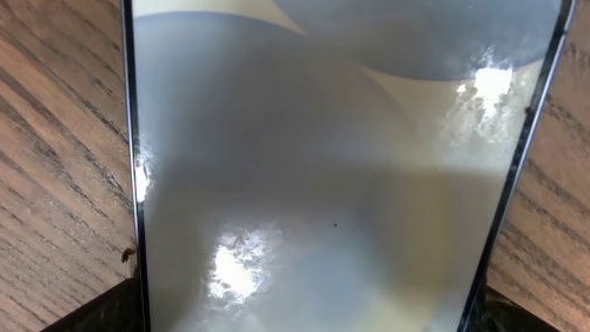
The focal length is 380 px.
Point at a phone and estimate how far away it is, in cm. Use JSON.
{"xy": [338, 74], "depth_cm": 7.3}
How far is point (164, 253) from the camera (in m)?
0.087
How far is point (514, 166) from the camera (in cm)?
8.1
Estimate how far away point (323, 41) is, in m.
0.071
